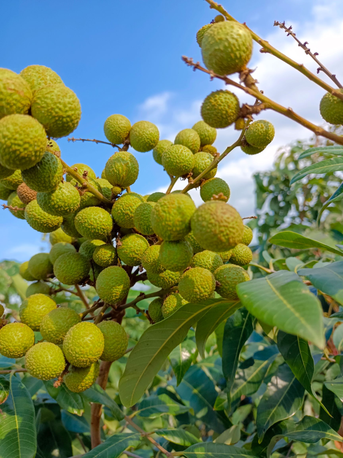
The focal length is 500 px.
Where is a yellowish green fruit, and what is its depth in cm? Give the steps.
Position in the image: (112, 285)
Opposite edges: (109, 303), (116, 265)
Span in pixels = sqrt((116 - 109)^2 + (303 - 265)^2) = 39 px
Actual span ≈ 2.3 cm
Depth = focal length * actual span / span in pixels = 500 * 2.3 / 39 = 29.5 cm
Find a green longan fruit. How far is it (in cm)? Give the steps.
Position in the image: (226, 47)
Opposite edges: (214, 72), (238, 23)
Span in pixels = sqrt((238 - 214)^2 + (72 - 23)^2) = 55 px
Actual span ≈ 2.5 cm
Depth = focal length * actual span / span in pixels = 500 * 2.5 / 55 = 22.7 cm
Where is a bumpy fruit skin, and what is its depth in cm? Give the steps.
Position in the image: (217, 226)
Opposite edges: (196, 210), (239, 243)
Span in pixels = sqrt((239 - 196)^2 + (243 - 210)^2) = 54 px
Actual span ≈ 2.4 cm
Depth = focal length * actual span / span in pixels = 500 * 2.4 / 54 = 22.2 cm
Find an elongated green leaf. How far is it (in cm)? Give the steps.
Position in the image: (158, 348)
Opposite edges: (119, 395), (207, 299)
Span in pixels = sqrt((207 - 119)^2 + (395 - 299)^2) = 130 px
Actual span ≈ 7.3 cm
Depth = focal length * actual span / span in pixels = 500 * 7.3 / 130 = 28.1 cm
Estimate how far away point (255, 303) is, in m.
0.213
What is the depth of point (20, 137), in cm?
21.7
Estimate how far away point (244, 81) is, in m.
0.234
